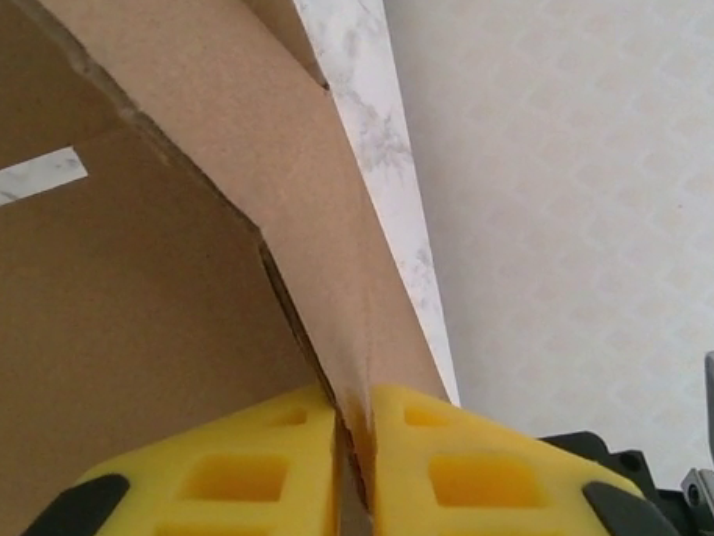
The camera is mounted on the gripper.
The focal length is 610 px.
Q: What is the direct line distance between the spot at 274,230 and the spot at 539,463?
A: 1.3 cm
B: 4.3 cm
C: 2.4 cm
A: B
Q: So how far away from us is the spot at 511,489 in this picture?
A: 13.7 cm
B: 3.7 cm
C: 1.9 cm
D: 7.1 cm
A: D
Q: What is the distance between the camera and the spot at 691,108?
A: 106.5 cm
B: 65.5 cm
C: 40.3 cm
D: 173.0 cm
A: B
Q: Estimate the camera's range to the spot at 274,230.
A: 2.1 cm
B: 5.2 cm
C: 3.3 cm
D: 8.2 cm
A: D
Q: How far off is the spot at 635,111 from whoever took this picture?
A: 15.3 cm
B: 67.7 cm
C: 32.2 cm
A: B
